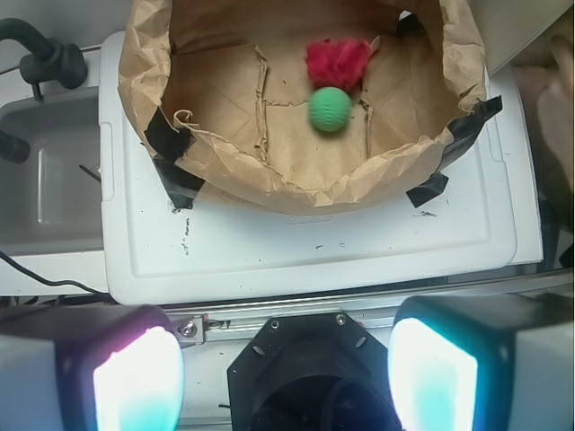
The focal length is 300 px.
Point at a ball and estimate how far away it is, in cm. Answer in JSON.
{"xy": [329, 109], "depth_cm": 26.9}
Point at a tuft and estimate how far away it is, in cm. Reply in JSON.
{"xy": [338, 62], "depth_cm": 26.1}
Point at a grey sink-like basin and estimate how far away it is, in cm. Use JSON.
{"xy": [45, 180], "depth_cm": 31.3}
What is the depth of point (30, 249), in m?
0.30
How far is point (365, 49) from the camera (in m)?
0.26
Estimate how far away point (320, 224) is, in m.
0.28
